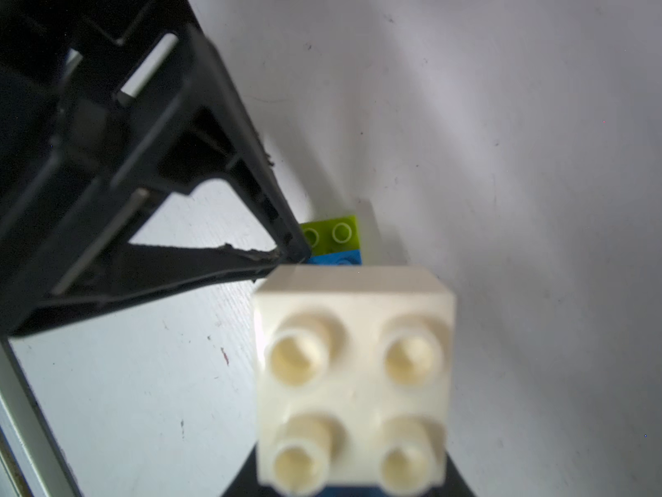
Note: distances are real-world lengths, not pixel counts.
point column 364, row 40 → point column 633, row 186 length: 16.1 cm.
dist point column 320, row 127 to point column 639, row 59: 17.3 cm.
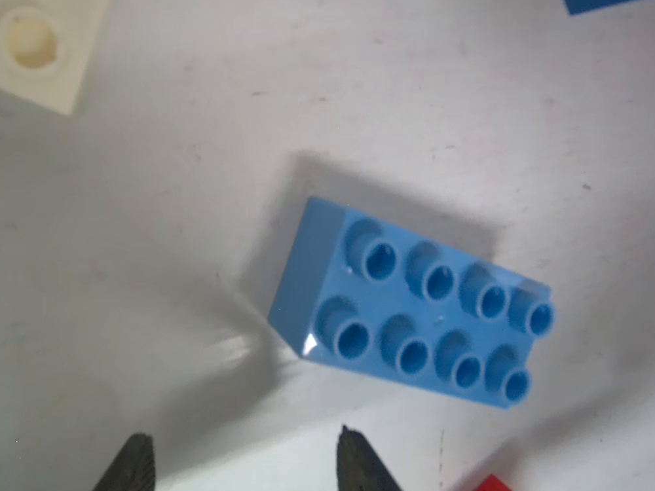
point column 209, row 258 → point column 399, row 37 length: 6.8 cm.
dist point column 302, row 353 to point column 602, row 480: 14.7 cm.
